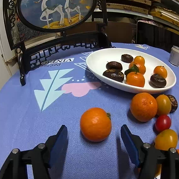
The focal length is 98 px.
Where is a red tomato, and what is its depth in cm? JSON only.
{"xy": [163, 122], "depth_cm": 11.9}
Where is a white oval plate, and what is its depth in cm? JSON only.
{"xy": [100, 61], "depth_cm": 28.2}
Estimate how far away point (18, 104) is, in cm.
18.7
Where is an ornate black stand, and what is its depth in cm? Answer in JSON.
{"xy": [57, 48], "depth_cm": 31.4}
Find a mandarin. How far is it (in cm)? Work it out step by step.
Position in the image: (95, 124)
Opposite edges: (79, 125), (111, 123)
Apparent span = √((111 - 79)² + (125 - 123)²) = 32 px
True span ≈ 3.8 cm
Depth = focal length × true span / apparent span = 98 × 3.8 / 32 = 11.6 cm
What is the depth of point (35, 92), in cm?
21.1
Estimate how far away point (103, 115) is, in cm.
11.4
